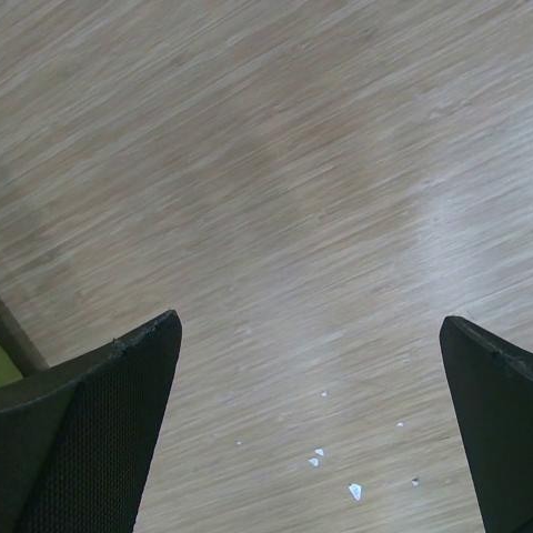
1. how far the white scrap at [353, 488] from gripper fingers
approx. 24.6cm
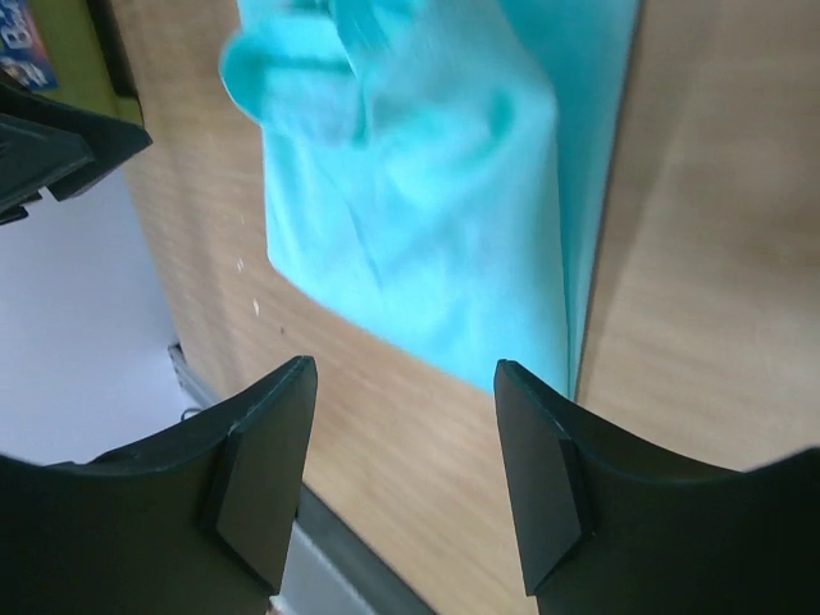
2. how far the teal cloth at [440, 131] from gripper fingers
approx. 9.6cm
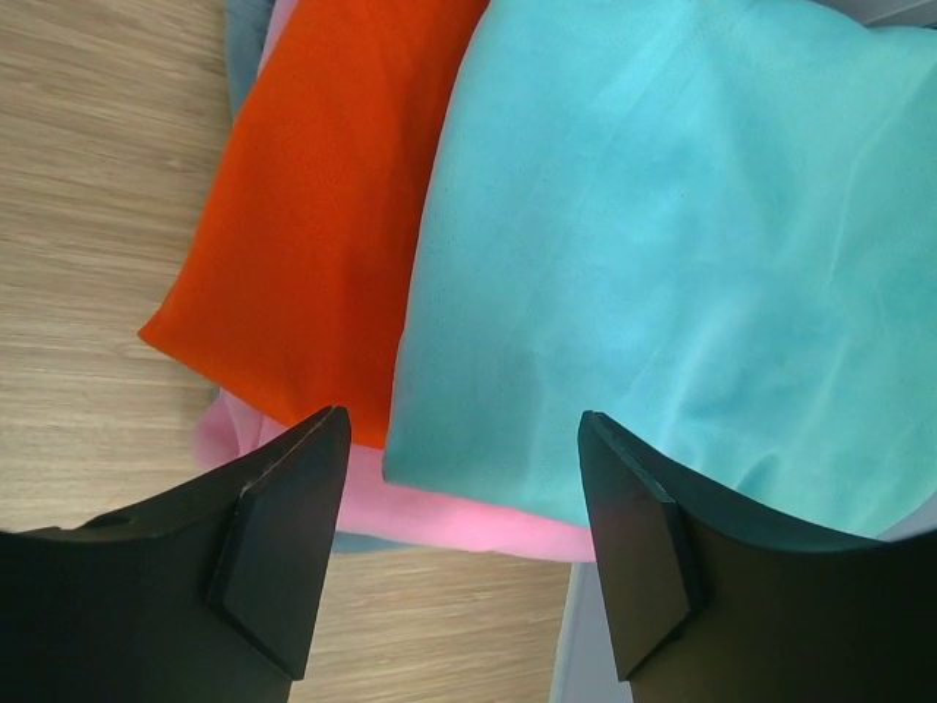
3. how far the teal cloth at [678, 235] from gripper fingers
approx. 10.7cm
